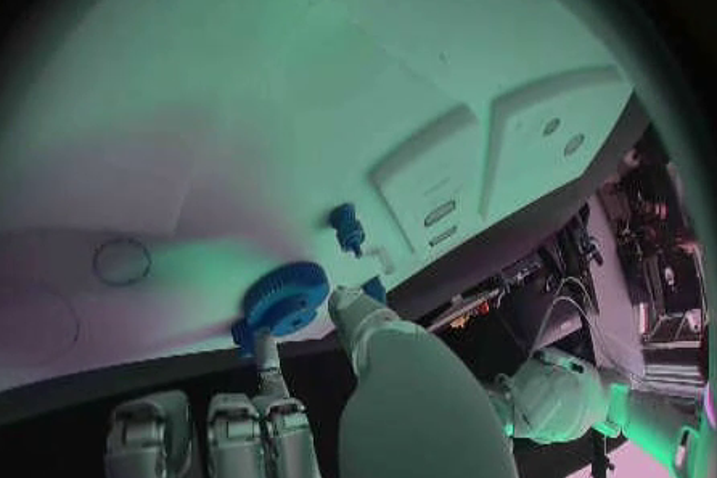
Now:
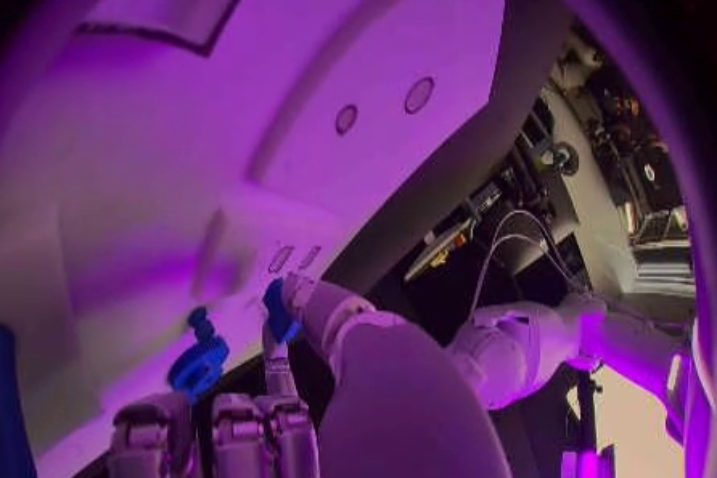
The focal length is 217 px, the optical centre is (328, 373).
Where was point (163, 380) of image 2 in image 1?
[236, 295]
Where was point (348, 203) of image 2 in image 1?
[488, 203]
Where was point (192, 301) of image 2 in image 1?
[357, 187]
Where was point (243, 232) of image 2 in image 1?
[454, 151]
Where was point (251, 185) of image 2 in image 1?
[486, 115]
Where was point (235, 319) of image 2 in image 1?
[345, 267]
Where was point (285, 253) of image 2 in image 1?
[441, 213]
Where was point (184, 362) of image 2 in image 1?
[283, 278]
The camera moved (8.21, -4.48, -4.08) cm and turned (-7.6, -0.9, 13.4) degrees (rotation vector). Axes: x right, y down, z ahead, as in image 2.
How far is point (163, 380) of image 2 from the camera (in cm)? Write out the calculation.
Match in image 1: (236, 295)
Lens distortion: too large to triangulate
Depth by eye ≈ 15.7 cm
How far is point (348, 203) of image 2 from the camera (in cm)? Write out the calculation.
Match in image 1: (488, 203)
Lens distortion: too large to triangulate
Depth by eye ≈ 14.5 cm
